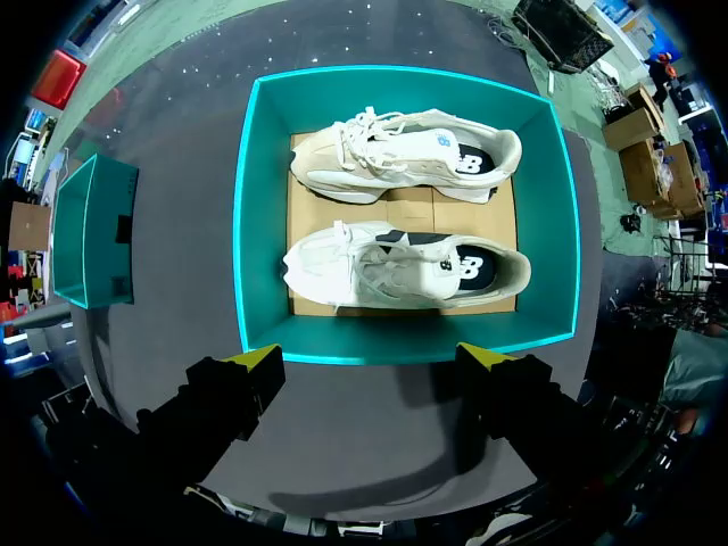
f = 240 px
Relative to the camera, the surface at (281, 87) sits at a depth of 209 millimetres.
The surface at (358, 278) lies at a distance from the surface at (347, 304) of about 36 millimetres.
In the comparison between the surface at (347, 304) and the surface at (486, 205), the closer to the camera is the surface at (347, 304).
From the viewpoint of this photo, the surface at (435, 364) is 342 millimetres away.
